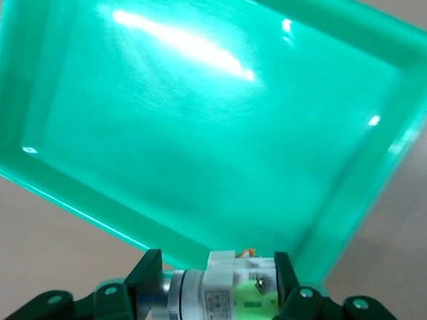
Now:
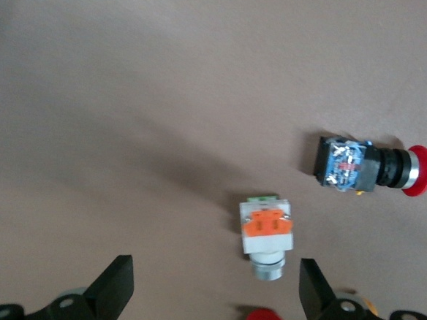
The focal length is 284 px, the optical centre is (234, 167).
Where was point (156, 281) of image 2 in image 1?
out of view
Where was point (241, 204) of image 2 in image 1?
out of view
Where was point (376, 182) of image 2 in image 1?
out of view
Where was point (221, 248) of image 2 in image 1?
out of view
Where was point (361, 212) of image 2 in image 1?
out of view
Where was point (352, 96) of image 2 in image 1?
out of view
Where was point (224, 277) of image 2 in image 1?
out of view
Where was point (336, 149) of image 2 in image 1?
out of view
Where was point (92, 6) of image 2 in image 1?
out of view
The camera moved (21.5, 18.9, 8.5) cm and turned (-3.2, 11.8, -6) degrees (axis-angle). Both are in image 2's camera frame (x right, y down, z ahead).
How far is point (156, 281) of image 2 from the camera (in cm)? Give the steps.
Match in image 1: out of view, so can't triangulate
Depth by eye ~ 24.8 cm
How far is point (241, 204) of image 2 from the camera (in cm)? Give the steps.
Match in image 1: out of view, so can't triangulate
Depth by eye ~ 21.7 cm
